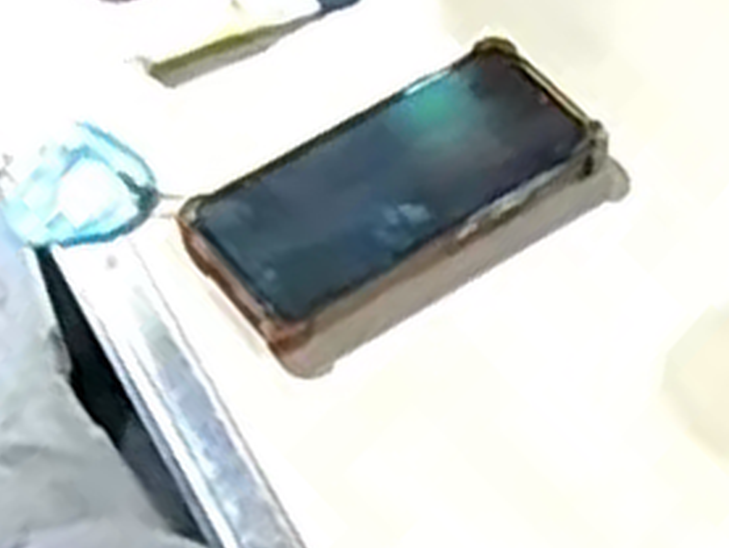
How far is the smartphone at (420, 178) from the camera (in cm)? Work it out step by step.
Edge pixels: (219, 289), (558, 88)
Real size parallel to the image plane ≈ 15.7 cm
Size in pixels = √((558 − 219)² + (289 − 88)²) = 394 px
Focal length ≈ 1690 px
Distance from the camera = focal length × real size / size in pixels = 1690 × 15.7 / 394 = 67.3 cm
